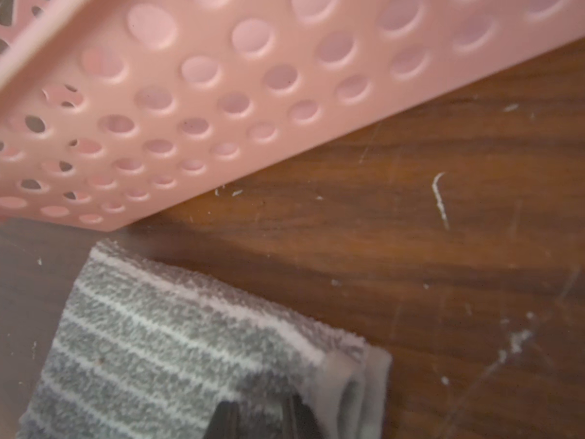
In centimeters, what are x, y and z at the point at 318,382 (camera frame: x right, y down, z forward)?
(0.6, 4.1, 8.8)

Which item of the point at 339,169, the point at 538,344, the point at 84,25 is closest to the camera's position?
the point at 84,25

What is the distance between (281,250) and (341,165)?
1.39 inches

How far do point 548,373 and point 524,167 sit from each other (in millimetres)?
49

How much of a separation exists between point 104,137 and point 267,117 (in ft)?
0.159

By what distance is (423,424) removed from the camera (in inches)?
3.75

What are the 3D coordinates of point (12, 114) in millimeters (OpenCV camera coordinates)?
(-69, -24, 72)

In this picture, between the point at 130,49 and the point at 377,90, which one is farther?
the point at 377,90

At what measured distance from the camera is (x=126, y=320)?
0.369 ft

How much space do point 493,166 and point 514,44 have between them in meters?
0.029

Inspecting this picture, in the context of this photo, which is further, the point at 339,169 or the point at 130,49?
the point at 339,169

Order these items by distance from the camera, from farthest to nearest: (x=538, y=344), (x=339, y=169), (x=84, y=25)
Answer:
(x=339, y=169) → (x=538, y=344) → (x=84, y=25)

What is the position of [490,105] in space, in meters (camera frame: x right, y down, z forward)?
(0.056, -0.031, 0.106)

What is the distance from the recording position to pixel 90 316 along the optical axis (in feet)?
0.391

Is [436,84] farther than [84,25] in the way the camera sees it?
Yes

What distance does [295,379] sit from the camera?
9.1 cm

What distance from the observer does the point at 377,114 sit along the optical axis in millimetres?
110

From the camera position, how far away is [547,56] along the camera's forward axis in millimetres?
103

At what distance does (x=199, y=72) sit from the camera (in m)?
0.078

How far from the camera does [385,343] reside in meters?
0.103

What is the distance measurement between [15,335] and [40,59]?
0.653ft

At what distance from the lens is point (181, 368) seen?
0.101m

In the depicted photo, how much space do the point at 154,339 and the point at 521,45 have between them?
13.4 cm
